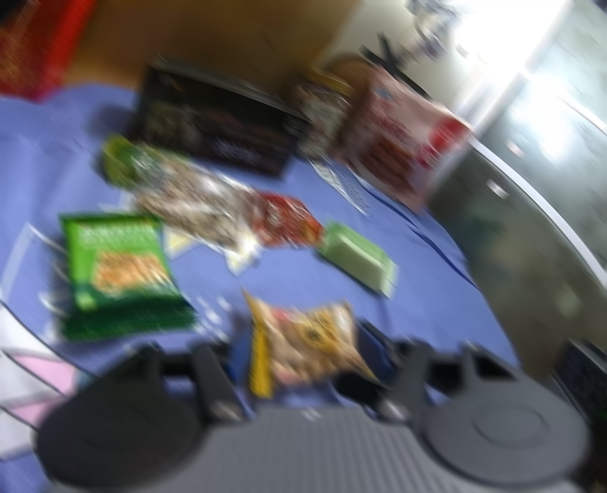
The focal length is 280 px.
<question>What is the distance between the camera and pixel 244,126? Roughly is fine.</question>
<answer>27 cm.</answer>
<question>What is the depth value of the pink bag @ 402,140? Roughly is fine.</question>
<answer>48 cm.</answer>
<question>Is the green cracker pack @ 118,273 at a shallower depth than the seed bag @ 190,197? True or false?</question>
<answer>True.</answer>
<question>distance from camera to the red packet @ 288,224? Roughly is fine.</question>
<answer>25 cm.</answer>
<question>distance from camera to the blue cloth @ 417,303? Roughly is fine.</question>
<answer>29 cm.</answer>
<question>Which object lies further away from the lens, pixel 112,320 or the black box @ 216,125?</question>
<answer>The black box @ 216,125.</answer>
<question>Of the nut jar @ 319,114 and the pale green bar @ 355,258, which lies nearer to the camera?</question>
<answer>The pale green bar.</answer>
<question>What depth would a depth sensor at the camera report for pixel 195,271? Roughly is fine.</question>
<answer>17 cm.</answer>
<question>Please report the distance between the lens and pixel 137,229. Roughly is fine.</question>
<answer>14 cm.</answer>
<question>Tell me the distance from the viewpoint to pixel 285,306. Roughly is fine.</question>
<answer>19 cm.</answer>
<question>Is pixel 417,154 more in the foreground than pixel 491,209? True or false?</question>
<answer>True.</answer>
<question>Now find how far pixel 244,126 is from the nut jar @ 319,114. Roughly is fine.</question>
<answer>19 cm.</answer>
